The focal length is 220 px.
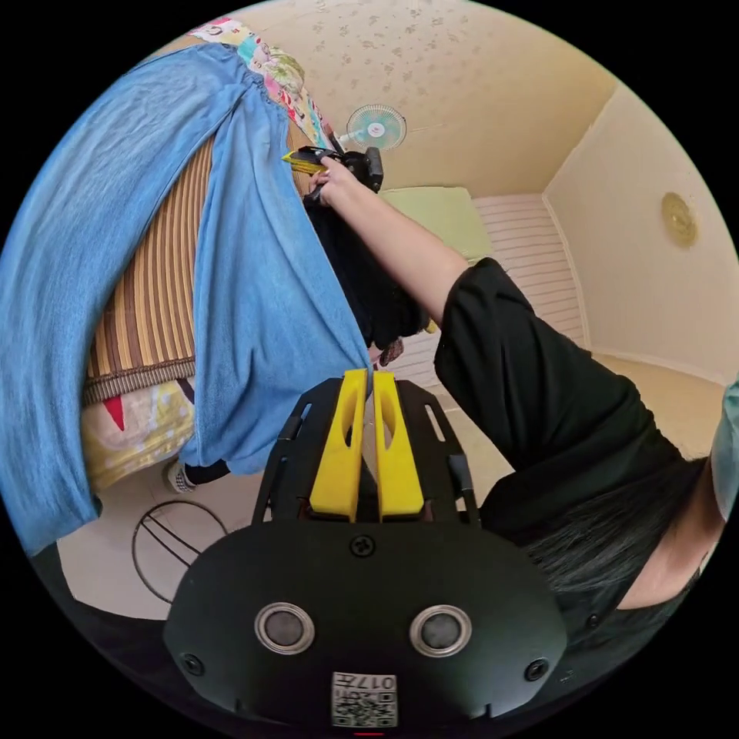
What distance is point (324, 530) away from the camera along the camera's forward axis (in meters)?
0.049

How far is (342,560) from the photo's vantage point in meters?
0.043
